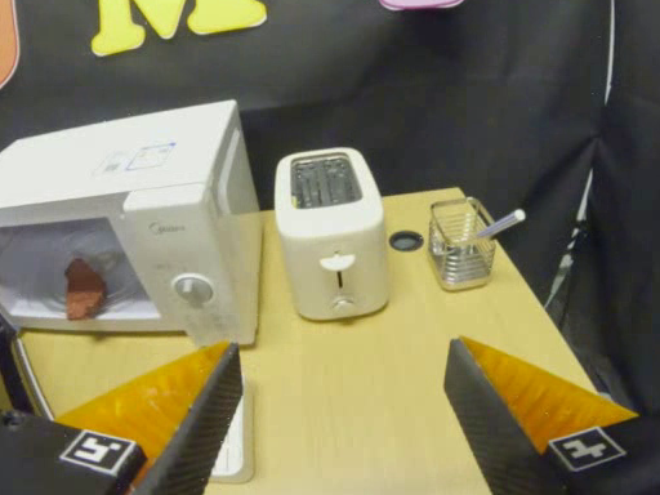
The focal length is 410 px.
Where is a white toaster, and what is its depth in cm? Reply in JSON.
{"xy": [330, 209], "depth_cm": 48.2}
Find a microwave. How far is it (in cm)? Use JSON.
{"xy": [119, 196], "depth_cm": 38.1}
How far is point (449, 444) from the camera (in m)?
0.329
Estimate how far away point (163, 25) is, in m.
0.711
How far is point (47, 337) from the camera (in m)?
0.498
